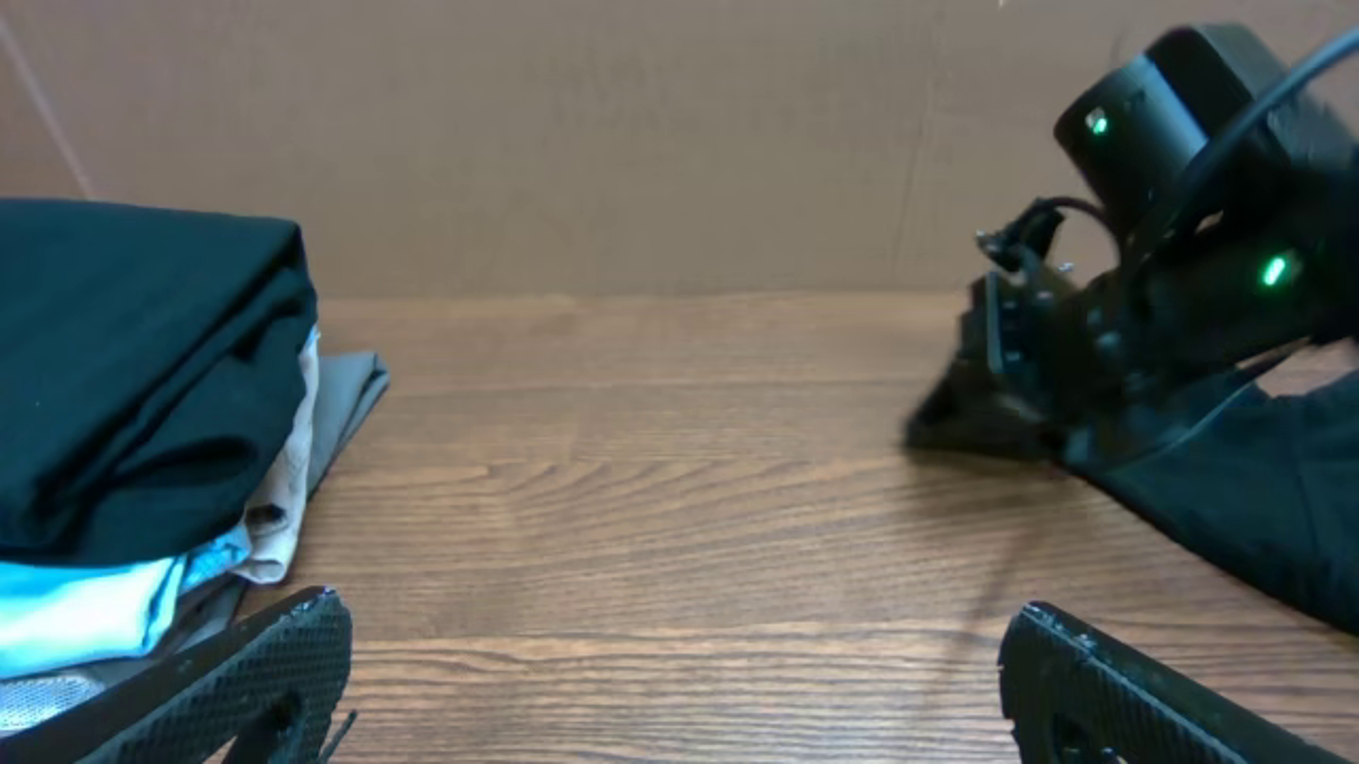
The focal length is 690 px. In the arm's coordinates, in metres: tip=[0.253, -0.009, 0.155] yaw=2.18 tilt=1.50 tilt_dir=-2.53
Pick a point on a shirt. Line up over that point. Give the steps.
Shirt: at (1256, 478)
Going straight down, the gripper lands: below the image
Error right in the image: about 0.321 m
Error up in the image: about 0.240 m
Image right, in the arm's axes = (cos(yaw), sin(yaw)) = (cos(2.18), sin(2.18)) = (-0.572, 0.820)
Image up, in the arm's axes = (-sin(yaw), cos(yaw)) = (-0.820, -0.572)
Move = error right * image right + error up * image up = 0.321 * (-0.572, 0.820) + 0.240 * (-0.820, -0.572) = (-0.380, 0.126) m
Target = tip + move = (0.253, -0.009) + (-0.380, 0.126) = (-0.127, 0.117) m
Distance to move = sqrt((-0.380)^2 + 0.126^2) = 0.400 m
Lined up before the move (within 0.02 m)? 0.400 >= 0.02, so no
